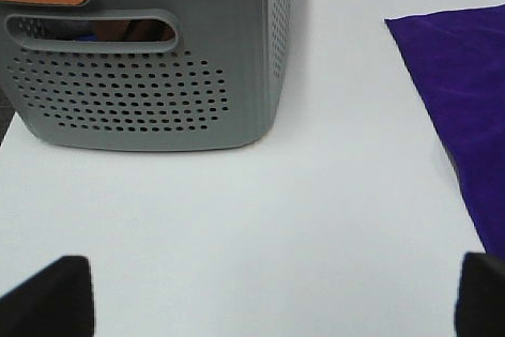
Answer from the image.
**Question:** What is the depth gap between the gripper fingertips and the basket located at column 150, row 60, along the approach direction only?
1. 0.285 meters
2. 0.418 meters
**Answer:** 1

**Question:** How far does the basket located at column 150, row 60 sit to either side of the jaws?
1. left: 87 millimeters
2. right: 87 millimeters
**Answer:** 1

